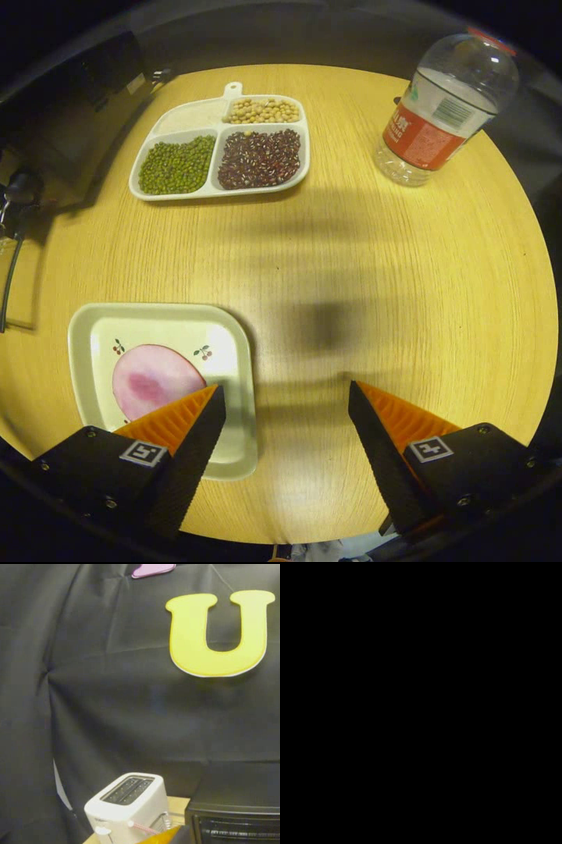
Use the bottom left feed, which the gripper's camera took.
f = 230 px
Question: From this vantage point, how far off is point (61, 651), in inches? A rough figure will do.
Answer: approx. 35 inches

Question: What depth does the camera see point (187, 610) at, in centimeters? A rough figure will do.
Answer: approx. 67 centimeters

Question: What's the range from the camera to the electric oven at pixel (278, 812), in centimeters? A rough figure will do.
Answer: approx. 26 centimeters

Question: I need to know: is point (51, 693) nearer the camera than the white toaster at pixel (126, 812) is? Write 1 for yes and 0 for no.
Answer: 0

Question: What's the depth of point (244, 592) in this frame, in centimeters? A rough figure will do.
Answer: approx. 58 centimeters

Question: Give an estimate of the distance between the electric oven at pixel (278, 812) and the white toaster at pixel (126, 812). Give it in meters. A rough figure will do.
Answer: approx. 0.30 meters

